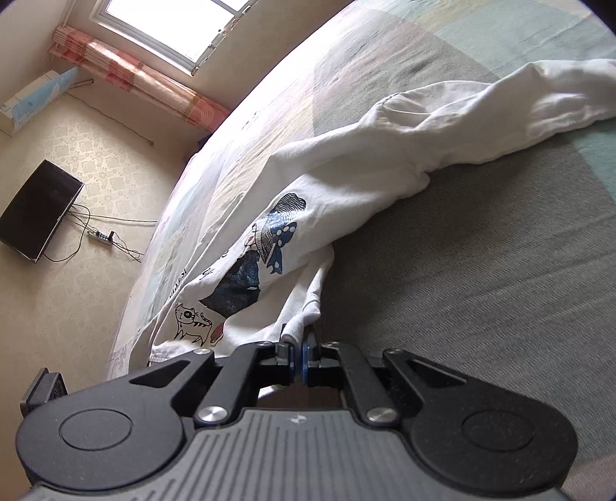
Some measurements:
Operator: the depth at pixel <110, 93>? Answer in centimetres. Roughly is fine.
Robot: about 207 cm
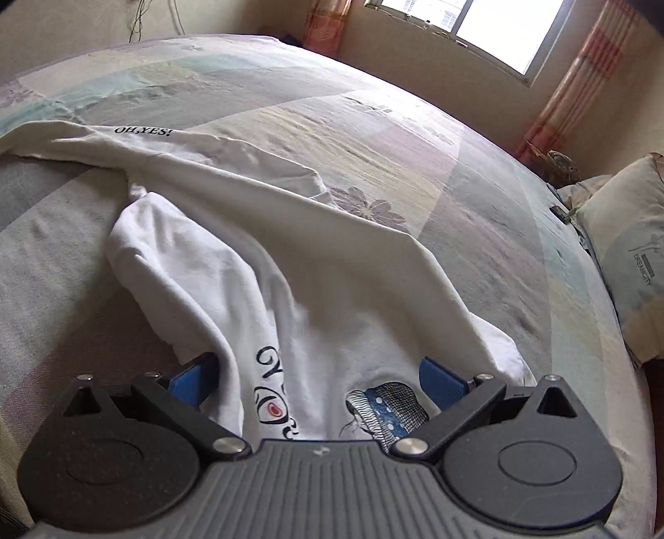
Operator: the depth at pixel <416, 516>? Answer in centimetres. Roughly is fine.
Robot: about 4 cm
